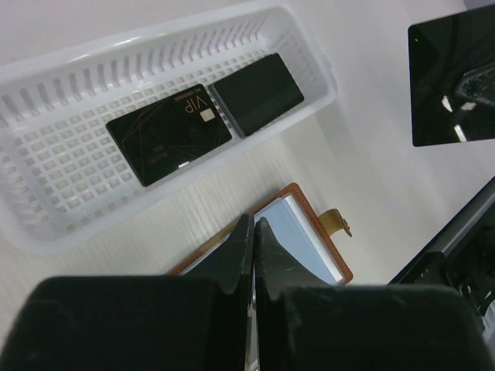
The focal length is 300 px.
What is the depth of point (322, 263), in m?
0.267
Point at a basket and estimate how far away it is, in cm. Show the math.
Pixel: (69, 185)
Edges: (133, 30), (178, 190)
Size in pixels = √((178 − 133)² + (190 − 30)²) = 166 px
True size ≈ 11.1 cm
Distance = focal length × true size / size in pixels = 300 × 11.1 / 166 = 20.1 cm
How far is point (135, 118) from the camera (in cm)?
22.5
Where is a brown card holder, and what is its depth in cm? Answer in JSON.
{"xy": [330, 220], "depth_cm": 27.1}
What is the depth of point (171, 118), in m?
0.238
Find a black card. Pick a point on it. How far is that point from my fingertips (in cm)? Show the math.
Where the fingertips would meet: pixel (253, 225), depth ≈ 14.9 cm
Black card: pixel (164, 135), depth ≈ 23.3 cm
Ahead = object depth − fingertip depth = 23.3 − 14.9 = 8.4 cm
Right of the fingertips ≈ -6.8 cm
Down from the fingertips ≈ -5.8 cm
Distance = √(ahead² + right² + down²) = √(8.4² + (-6.8)² + (-5.8)²) = 12.3 cm
